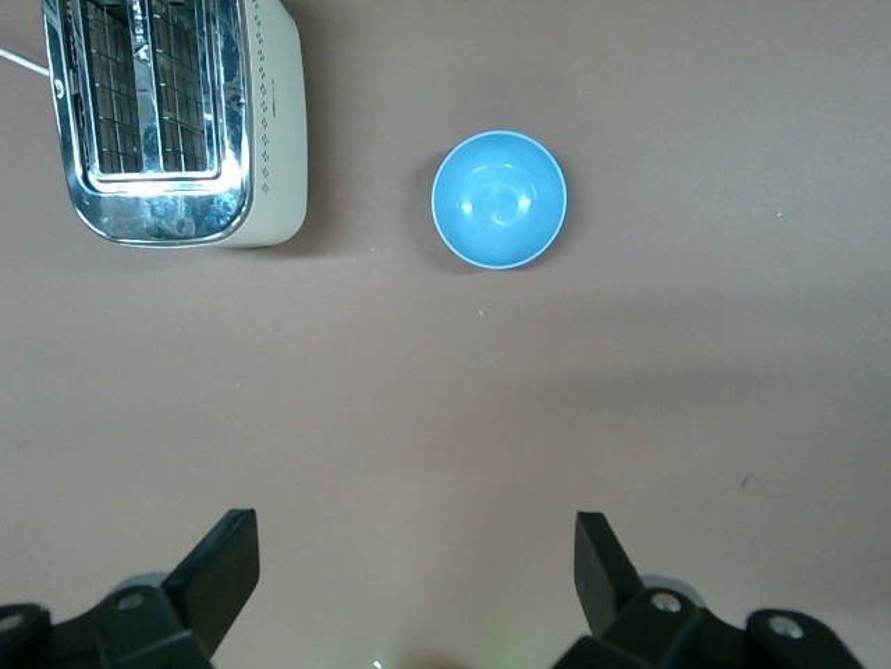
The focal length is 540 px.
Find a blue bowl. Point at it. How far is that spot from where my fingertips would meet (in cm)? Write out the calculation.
Where the fingertips would meet: at (415, 544), depth ≈ 16.4 cm
Blue bowl: at (499, 201), depth ≈ 57.2 cm
Ahead = object depth - fingertip depth = 57.2 - 16.4 = 40.8 cm
Right of the fingertips ≈ 6.3 cm
Down from the fingertips ≈ -21.0 cm
Total distance = sqrt(ahead^2 + right^2 + down^2) = sqrt(40.8^2 + 6.3^2 + (-21.0)^2) = 46.3 cm
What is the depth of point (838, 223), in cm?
57.9
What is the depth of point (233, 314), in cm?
62.0
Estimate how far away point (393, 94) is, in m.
0.576
